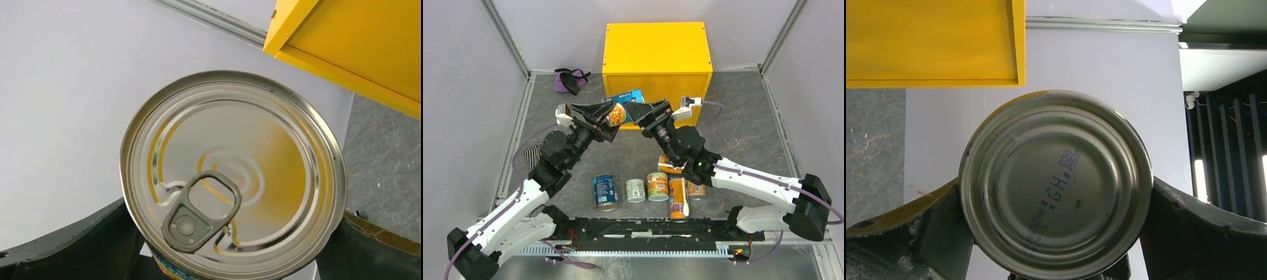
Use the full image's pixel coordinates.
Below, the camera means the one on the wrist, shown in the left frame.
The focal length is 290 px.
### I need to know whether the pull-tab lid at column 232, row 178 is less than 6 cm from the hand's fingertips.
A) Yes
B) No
A) Yes

